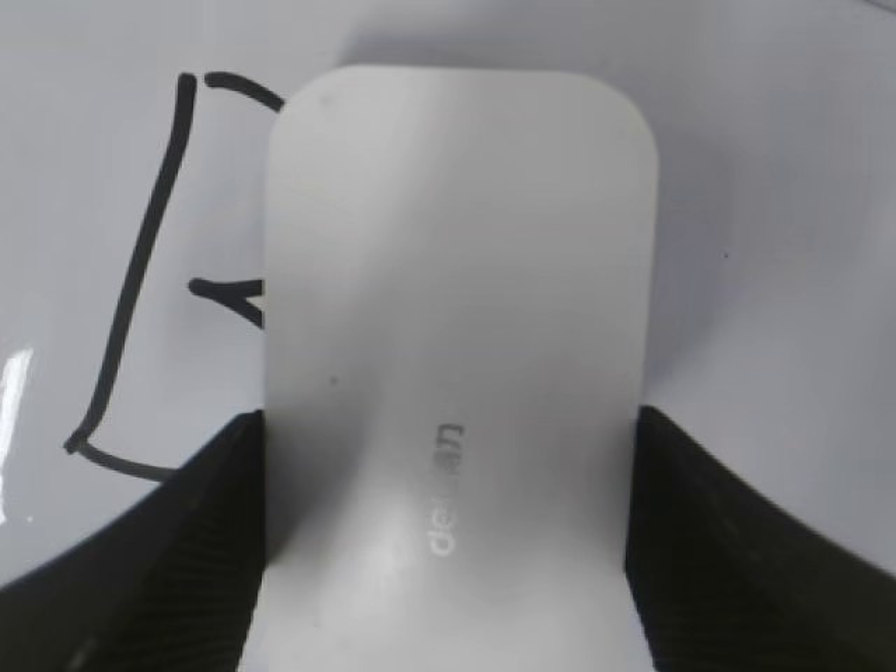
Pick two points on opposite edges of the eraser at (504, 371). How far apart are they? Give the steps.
True size ≈ 5.8 cm
Endpoints: (267, 367), (642, 374)
Size in pixels = √((642 - 267)² + (374 - 367)²) = 375 px
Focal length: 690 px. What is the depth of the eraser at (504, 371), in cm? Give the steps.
Distance = focal length × true size / size in pixels = 690 × 5.8 / 375 = 10.7 cm
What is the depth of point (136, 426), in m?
0.160
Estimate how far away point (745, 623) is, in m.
0.074
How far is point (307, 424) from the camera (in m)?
0.107
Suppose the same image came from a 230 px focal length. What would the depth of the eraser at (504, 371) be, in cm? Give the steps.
Distance = focal length × true size / size in pixels = 230 × 5.8 / 375 = 3.6 cm
